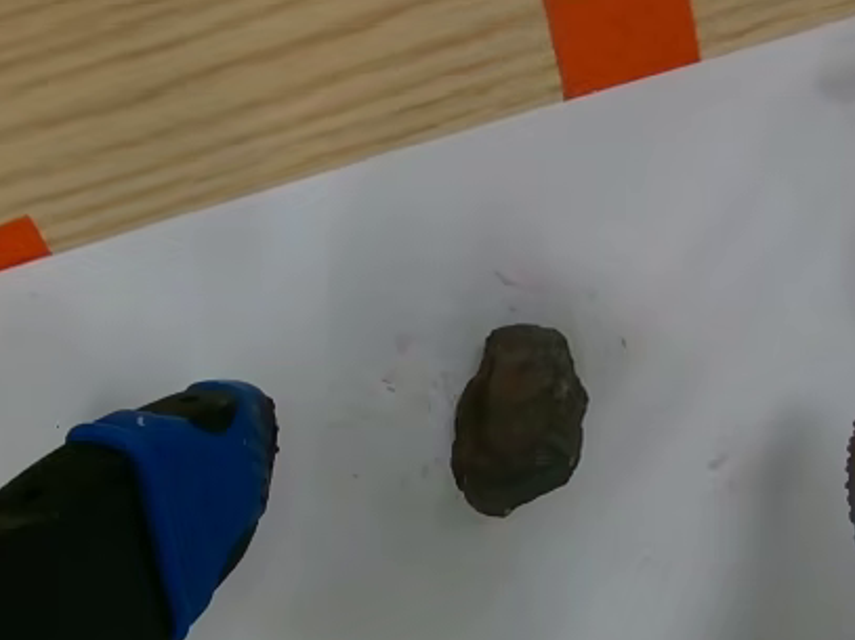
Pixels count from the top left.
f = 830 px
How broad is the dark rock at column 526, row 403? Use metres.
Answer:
0.019 m
